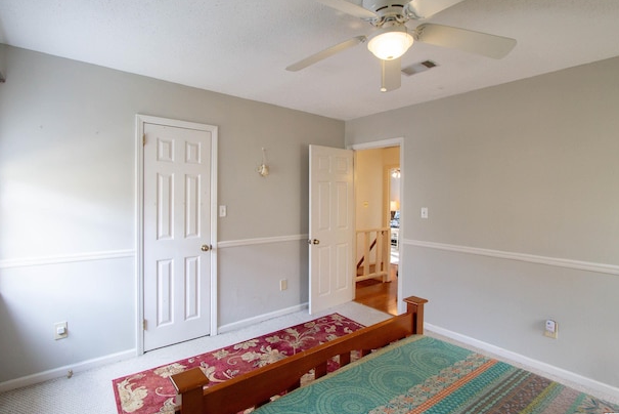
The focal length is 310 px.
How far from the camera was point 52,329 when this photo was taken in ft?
7.46

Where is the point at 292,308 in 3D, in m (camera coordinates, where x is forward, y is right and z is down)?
(3.71, -0.21, 1.22)

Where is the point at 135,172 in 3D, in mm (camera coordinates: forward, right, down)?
(2580, -1483, -292)

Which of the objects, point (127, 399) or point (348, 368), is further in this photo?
point (127, 399)

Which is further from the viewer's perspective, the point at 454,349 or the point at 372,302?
the point at 372,302

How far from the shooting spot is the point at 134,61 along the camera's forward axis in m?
2.33

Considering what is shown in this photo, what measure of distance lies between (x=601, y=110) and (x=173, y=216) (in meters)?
3.52

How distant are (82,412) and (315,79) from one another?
9.72 feet

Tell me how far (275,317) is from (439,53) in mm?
3020

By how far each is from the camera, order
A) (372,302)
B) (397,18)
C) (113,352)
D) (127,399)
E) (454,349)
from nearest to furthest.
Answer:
(397,18)
(454,349)
(127,399)
(113,352)
(372,302)

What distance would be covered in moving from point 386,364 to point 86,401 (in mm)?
2034

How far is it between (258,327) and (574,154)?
10.6ft

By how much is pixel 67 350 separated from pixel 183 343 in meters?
0.89

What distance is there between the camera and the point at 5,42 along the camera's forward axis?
6.68ft

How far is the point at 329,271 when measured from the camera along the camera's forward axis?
387 cm

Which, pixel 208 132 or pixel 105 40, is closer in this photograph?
pixel 105 40

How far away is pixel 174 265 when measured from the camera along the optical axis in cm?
282

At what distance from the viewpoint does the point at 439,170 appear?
323 cm

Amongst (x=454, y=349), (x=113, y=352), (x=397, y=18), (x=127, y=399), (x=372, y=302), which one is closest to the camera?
(x=397, y=18)

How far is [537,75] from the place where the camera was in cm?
256

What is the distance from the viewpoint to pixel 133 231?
8.53 feet

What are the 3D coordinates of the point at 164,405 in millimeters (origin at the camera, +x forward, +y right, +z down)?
(2054, -979, 1330)

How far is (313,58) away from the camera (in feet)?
5.59
